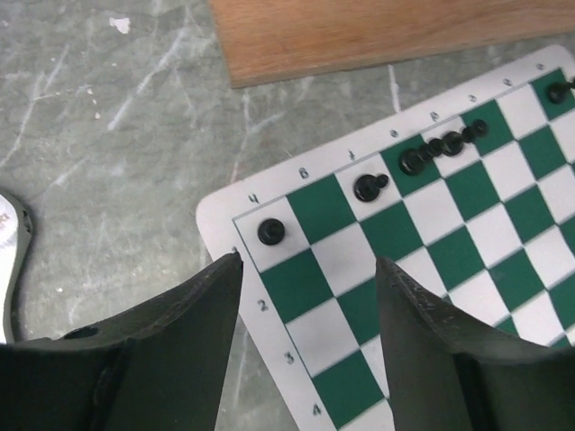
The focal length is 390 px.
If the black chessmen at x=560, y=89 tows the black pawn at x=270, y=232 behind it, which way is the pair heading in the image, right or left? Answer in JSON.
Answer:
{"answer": "right"}
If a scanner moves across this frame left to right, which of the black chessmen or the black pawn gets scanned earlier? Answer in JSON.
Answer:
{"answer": "the black pawn"}
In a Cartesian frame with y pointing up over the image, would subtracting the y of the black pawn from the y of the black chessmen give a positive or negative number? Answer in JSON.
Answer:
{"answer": "positive"}
